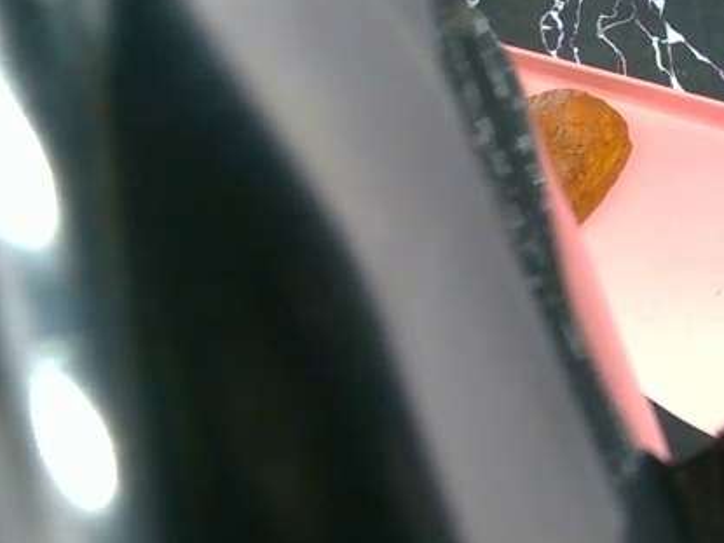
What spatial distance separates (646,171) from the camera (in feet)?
1.101

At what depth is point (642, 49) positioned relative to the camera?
0.354 meters

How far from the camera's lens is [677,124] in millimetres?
337

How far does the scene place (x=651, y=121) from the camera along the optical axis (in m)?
0.341

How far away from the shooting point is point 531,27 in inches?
14.65

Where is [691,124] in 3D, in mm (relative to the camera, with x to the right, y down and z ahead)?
(155, -69, 335)

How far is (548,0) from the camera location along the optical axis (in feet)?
1.224

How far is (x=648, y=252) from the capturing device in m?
0.327

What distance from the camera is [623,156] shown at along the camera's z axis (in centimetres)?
33.1

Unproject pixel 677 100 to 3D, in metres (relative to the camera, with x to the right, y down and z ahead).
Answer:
(0.147, -0.079, 0.333)

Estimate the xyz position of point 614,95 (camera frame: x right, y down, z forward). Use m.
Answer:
(0.121, -0.084, 0.347)

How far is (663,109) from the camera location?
33.9cm

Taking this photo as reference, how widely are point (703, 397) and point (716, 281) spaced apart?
5.1 centimetres
